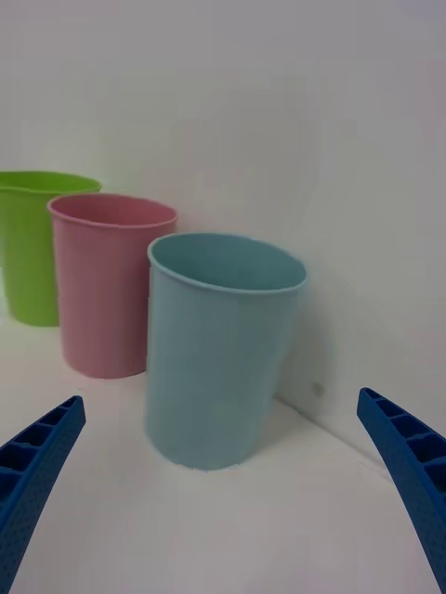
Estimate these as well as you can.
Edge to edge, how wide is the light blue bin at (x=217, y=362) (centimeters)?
14.5
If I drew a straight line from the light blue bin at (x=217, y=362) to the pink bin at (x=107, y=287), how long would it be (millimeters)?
189
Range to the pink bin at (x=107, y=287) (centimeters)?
44.7
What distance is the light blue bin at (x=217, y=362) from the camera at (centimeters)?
33.8
